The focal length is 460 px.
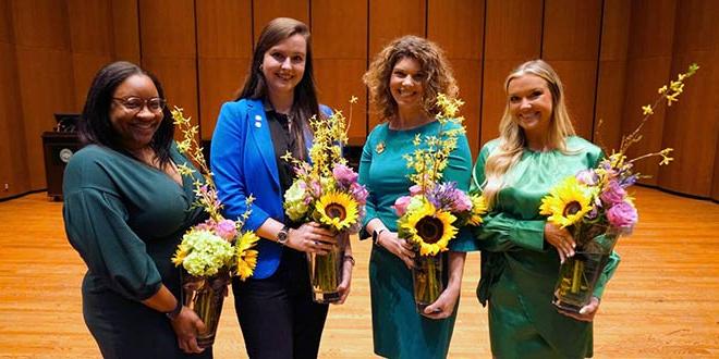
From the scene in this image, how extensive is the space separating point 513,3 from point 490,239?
8.04 metres

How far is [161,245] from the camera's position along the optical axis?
1.32 meters

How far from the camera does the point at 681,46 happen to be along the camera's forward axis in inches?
283

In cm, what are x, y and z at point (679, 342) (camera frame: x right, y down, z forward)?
(193, 98, 280)

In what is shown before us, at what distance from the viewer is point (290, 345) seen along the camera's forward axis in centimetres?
149

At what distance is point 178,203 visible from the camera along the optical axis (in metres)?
1.30

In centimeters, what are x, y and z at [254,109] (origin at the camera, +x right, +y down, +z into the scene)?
(-34, -22, 148)

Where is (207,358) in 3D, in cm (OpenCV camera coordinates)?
(-48, 57, 148)

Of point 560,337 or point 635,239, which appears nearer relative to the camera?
point 560,337

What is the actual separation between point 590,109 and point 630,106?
0.64m

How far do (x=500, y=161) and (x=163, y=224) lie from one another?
105 cm

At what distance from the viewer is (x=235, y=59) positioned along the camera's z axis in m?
8.55

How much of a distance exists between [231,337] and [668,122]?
7.57 meters

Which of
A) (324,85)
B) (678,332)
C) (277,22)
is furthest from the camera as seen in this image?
(324,85)

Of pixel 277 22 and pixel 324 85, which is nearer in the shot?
pixel 277 22

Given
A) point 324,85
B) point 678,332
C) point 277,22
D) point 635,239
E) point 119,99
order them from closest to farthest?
point 119,99 → point 277,22 → point 678,332 → point 635,239 → point 324,85

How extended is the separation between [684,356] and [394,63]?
2490 mm

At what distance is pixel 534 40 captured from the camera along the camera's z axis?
853 centimetres

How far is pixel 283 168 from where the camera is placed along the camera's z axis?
1.47m

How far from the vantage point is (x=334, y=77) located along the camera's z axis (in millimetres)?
8648

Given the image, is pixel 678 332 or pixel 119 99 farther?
pixel 678 332

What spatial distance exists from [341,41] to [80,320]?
663cm

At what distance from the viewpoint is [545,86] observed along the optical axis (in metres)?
1.48
